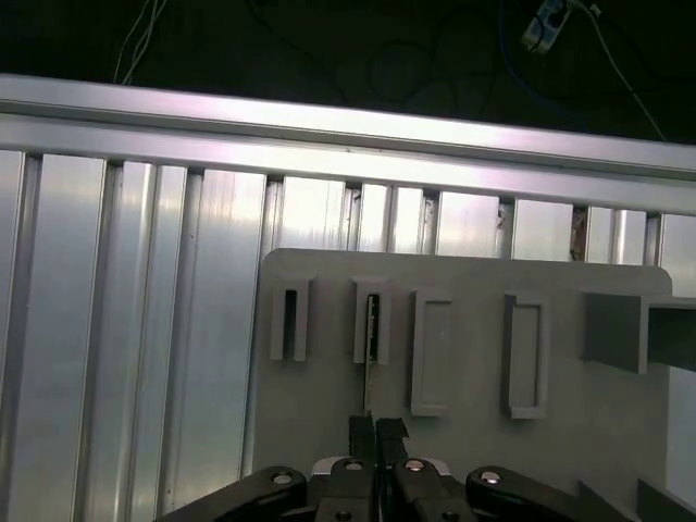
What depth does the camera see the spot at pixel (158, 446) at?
21.3 centimeters
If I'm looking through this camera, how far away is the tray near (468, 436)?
21.1 centimeters
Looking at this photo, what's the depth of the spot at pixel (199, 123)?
21.6 centimeters
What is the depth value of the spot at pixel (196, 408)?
21.4 centimeters
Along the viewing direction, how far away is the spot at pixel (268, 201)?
22.2 centimeters
